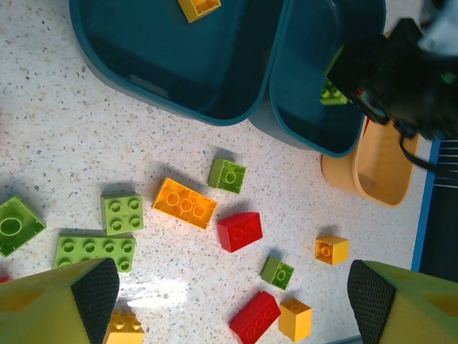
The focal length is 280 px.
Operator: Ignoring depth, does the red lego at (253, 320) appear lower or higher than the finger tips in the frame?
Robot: lower
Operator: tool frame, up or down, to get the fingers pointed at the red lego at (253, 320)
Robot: down
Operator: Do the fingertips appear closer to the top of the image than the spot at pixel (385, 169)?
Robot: no
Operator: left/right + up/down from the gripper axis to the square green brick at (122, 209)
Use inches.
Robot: 3.8 in to the left; 2.6 in down
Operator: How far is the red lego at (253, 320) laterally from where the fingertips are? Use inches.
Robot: 1.0 in to the right
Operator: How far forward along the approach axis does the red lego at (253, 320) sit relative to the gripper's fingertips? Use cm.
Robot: around 14.9 cm
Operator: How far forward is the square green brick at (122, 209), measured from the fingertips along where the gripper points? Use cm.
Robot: around 13.1 cm
